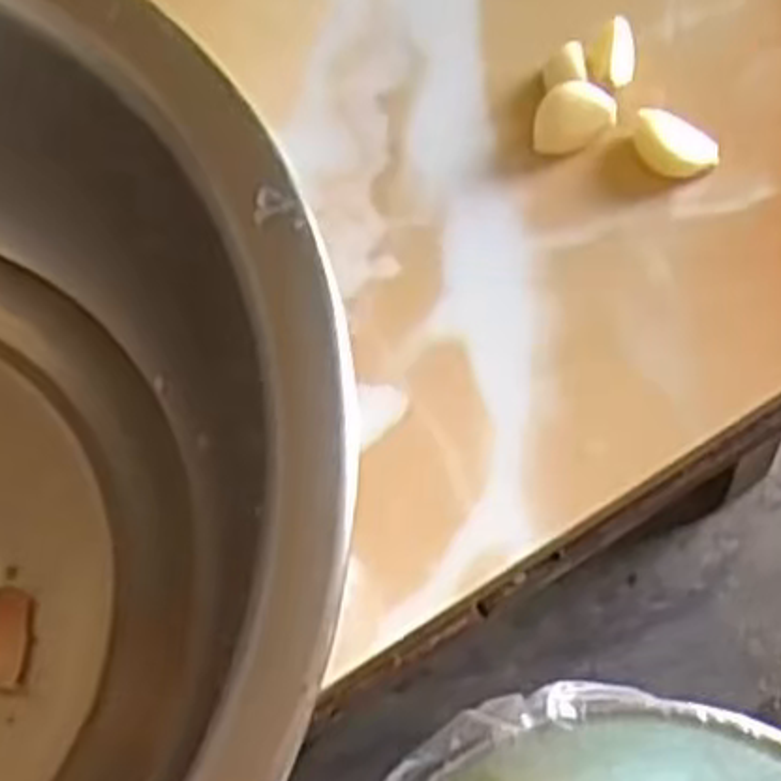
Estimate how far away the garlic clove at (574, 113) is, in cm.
35.4
